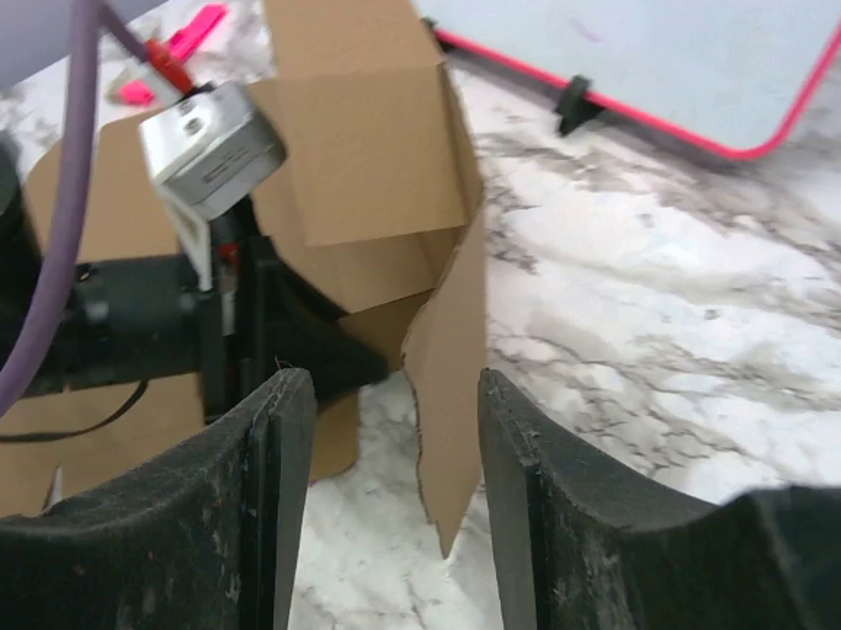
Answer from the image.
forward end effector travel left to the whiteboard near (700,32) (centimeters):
30.0
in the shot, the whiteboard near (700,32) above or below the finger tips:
above
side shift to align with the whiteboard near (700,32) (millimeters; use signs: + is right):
+184
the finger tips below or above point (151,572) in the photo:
above
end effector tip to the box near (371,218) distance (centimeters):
8.7
